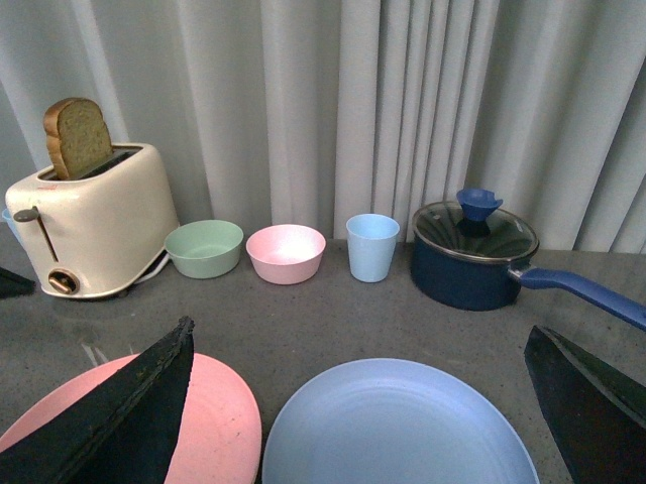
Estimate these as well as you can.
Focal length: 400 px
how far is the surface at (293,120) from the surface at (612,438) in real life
Approximately 56.6 centimeters.
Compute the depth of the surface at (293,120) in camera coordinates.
About 58.6 centimeters.
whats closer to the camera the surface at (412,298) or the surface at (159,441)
The surface at (159,441), it seems.
